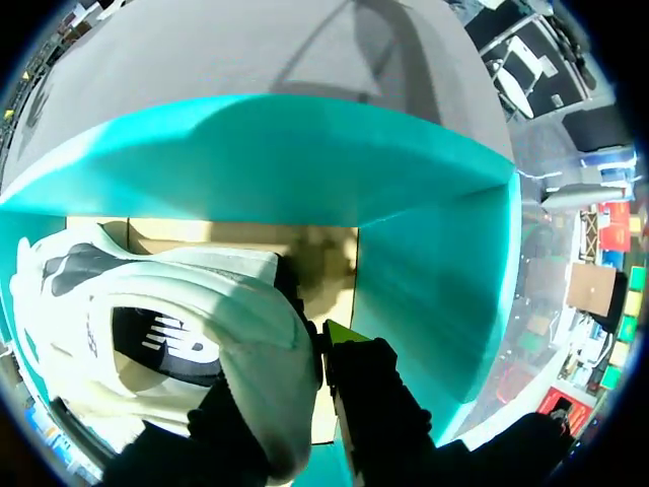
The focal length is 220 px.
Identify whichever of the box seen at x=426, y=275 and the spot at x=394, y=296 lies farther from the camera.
the spot at x=394, y=296
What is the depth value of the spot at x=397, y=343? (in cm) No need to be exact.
10 centimeters
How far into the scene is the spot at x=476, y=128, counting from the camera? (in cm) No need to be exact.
20 centimeters
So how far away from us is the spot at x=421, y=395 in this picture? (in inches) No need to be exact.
3 inches
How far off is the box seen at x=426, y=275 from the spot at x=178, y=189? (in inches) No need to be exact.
4 inches
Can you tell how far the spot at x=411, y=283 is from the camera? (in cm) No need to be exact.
9 centimeters
